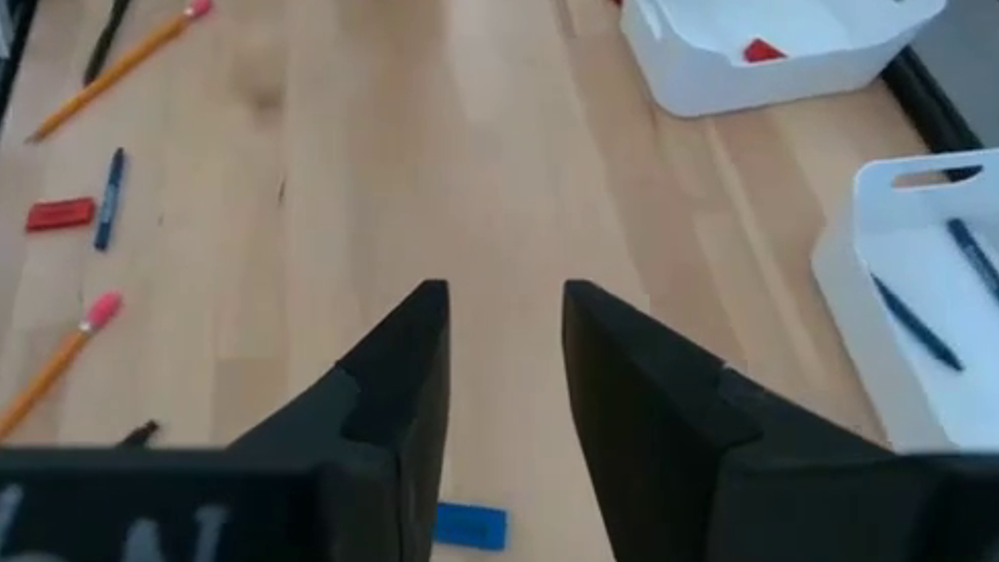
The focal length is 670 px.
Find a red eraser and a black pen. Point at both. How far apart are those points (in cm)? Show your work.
Red eraser: pixel (66, 213), depth ≈ 48.4 cm
Black pen: pixel (942, 354), depth ≈ 39.9 cm
Offset across the image ≈ 58.5 cm
Depth offset = 48.4 − 39.9 = 8.5 cm
Straight-line distance = √(offset across the image² + depth offset²) = √(58.5² + 8.5²) = 59.1 cm
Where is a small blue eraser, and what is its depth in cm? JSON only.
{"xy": [470, 524], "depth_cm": 36.1}
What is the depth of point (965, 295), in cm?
42.1
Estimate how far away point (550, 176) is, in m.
0.491
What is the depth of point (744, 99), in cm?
50.6
